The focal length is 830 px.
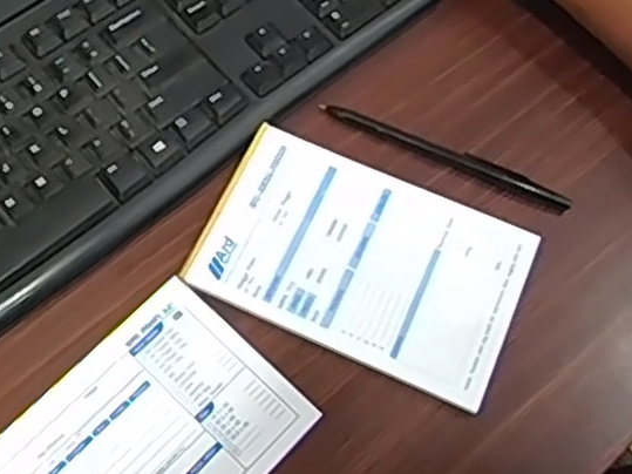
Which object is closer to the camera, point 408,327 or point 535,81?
point 408,327

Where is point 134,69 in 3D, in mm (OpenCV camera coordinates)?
(-105, -97, 475)

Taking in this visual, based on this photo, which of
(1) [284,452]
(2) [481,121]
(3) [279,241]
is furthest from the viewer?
(2) [481,121]

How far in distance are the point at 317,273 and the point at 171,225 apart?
0.084m

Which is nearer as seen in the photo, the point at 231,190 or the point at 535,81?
the point at 231,190

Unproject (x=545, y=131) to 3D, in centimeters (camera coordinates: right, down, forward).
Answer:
(13.9, -6.3, 50.4)

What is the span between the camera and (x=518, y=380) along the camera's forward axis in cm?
42.9

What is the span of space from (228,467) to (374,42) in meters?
0.266

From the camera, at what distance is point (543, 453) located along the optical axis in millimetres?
418

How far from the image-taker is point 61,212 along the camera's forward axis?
1.441 ft

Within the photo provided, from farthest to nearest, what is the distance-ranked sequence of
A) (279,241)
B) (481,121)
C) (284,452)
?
(481,121) → (279,241) → (284,452)

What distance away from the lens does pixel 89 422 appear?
407 millimetres

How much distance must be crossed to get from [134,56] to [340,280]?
0.179 m

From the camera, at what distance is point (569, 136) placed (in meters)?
0.499

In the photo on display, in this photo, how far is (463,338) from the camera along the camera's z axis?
429mm

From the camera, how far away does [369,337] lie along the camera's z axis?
0.429 m

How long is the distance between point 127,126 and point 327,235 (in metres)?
0.128

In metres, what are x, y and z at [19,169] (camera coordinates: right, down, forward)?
(-0.162, -0.037, 0.445)

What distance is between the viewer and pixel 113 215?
1.456ft

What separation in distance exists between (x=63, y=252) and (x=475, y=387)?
0.226 metres

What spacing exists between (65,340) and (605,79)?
1.162ft

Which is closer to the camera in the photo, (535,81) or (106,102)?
(106,102)

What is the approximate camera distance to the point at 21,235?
1.421ft
